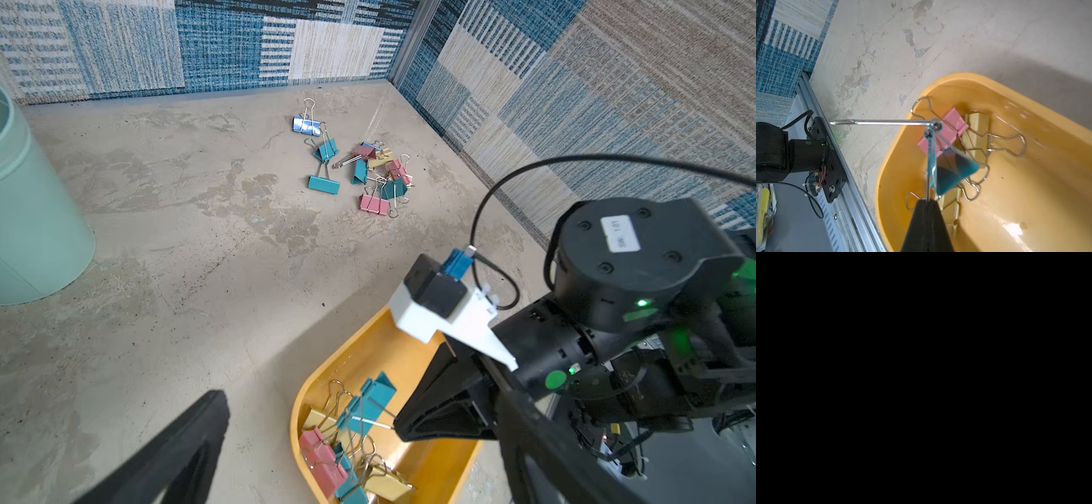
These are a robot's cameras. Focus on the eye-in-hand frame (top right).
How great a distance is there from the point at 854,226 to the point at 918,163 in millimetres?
200

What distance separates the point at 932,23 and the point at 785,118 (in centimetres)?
62.7

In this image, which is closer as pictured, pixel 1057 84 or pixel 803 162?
pixel 1057 84

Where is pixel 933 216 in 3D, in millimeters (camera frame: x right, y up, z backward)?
(5, -41, -80)

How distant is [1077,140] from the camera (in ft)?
0.278

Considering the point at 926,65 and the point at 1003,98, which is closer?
the point at 1003,98

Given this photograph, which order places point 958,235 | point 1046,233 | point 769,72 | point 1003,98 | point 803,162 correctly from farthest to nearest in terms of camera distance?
point 769,72
point 803,162
point 958,235
point 1046,233
point 1003,98

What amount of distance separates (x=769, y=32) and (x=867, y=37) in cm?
32.7

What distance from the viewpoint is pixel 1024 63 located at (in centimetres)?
15.6

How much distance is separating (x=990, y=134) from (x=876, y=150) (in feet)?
0.623

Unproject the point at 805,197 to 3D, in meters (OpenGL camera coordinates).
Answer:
(-0.295, -0.165, -0.415)

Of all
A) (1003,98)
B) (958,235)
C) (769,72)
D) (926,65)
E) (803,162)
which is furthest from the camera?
(769,72)

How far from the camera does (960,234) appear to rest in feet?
0.583

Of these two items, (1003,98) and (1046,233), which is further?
(1046,233)

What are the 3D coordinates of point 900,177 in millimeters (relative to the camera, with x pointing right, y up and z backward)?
(-26, -53, -181)

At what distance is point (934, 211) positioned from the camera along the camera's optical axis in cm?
8.4

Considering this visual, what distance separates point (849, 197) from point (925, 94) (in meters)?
0.270

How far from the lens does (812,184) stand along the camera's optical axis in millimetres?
403

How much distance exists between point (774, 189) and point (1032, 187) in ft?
2.437

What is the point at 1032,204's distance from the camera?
0.468ft

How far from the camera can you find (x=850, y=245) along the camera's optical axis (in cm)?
28.9

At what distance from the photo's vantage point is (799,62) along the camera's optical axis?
51.4 centimetres

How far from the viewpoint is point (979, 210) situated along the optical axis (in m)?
0.169
